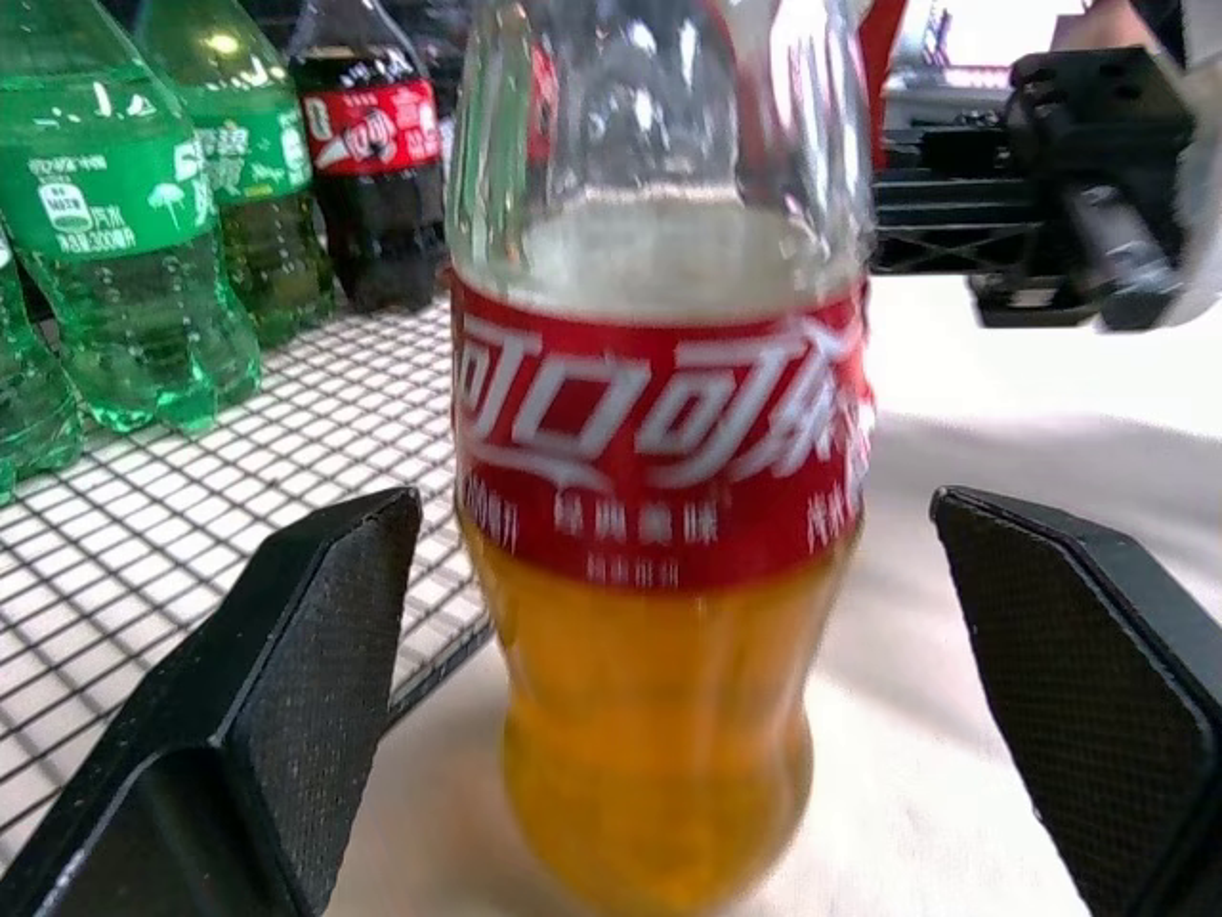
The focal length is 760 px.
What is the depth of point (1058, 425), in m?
0.272
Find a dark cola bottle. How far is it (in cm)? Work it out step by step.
Location: (358, 71)
Opposite edges: (314, 164), (439, 139)
Size in pixels = sqrt((439 - 314)^2 + (164 - 139)^2) = 127 px
Actual size ≈ 5.7 cm
Depth = focal length * actual size / size in pixels = 760 * 5.7 / 127 = 34.1 cm
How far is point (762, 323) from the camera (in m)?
0.080
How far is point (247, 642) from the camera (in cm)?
6.3
